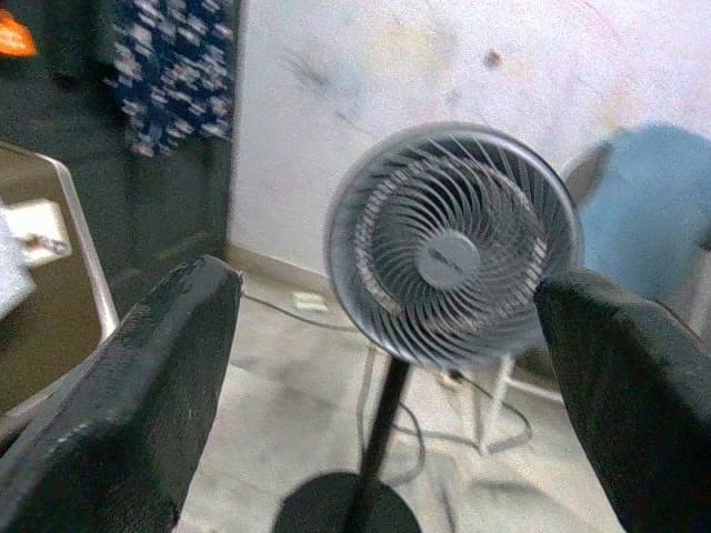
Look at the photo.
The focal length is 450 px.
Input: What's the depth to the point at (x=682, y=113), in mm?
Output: Estimated at 1058mm.
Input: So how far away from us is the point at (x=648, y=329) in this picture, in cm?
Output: Estimated at 6.8cm.
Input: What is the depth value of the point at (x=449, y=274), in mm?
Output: Estimated at 455mm.
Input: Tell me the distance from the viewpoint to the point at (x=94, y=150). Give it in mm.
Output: I'd estimate 960mm.
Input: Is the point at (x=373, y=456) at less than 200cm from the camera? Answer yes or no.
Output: yes
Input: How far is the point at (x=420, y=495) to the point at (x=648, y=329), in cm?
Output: Around 98.8cm, point to point.
